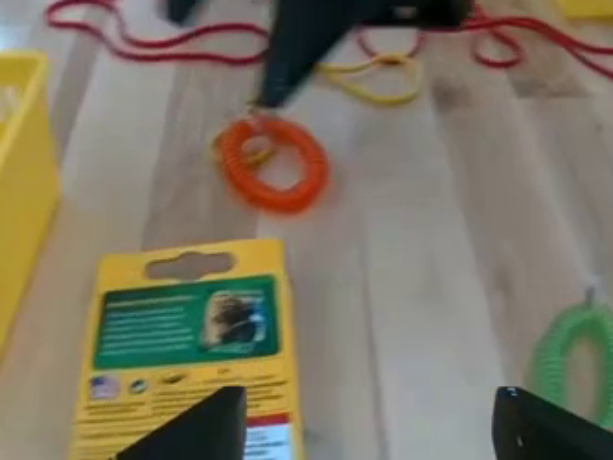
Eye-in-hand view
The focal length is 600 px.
Suppose you stand behind the camera facing the same way. Which shoulder, left or right, is the green coil near (589, 322) farther from? Left.
Looking from the camera, should the label 'the orange coil near (282, 201) is on the left of the green coil near (589, 322)' be rejected? No.
In top-left-origin pixel coordinates, would checking whether the y of the orange coil near (282, 201) exceeds the y of the green coil near (589, 322) return true? No.
